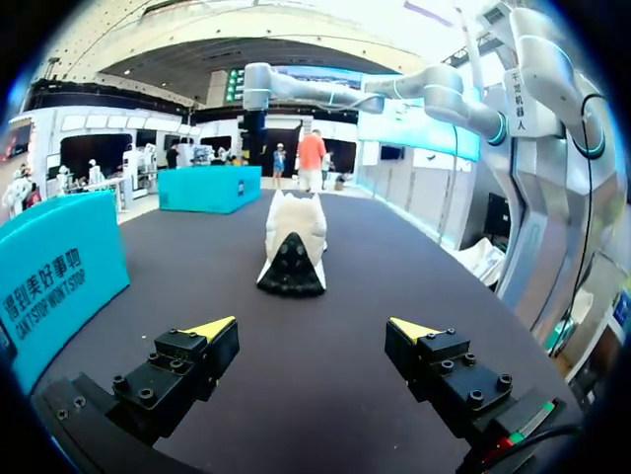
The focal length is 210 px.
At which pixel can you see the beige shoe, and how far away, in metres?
[293, 242], 0.238 metres

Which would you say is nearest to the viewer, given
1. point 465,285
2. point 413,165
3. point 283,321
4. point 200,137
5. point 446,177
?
point 283,321

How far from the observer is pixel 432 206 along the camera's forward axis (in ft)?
12.769

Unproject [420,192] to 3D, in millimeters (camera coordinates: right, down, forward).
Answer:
(2522, -1175, 4362)

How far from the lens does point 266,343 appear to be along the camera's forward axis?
18.6 cm

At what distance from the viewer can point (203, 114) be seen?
6208 mm

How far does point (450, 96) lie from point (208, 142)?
8.300 m

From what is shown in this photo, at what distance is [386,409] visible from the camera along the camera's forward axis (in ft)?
0.400

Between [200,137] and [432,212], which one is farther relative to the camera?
[200,137]

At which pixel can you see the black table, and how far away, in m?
[325,414], 0.119 m

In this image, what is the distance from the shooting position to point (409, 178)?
484.4cm

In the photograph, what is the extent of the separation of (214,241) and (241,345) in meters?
0.282

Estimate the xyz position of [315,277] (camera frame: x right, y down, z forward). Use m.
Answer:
(0.003, 0.045, 0.260)

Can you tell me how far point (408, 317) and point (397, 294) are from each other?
54 millimetres

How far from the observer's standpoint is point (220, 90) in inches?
230.23

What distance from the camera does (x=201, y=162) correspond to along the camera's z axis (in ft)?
20.997

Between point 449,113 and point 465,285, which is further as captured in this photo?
point 449,113

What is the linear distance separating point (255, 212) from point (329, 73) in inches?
235.91

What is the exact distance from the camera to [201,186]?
0.569m
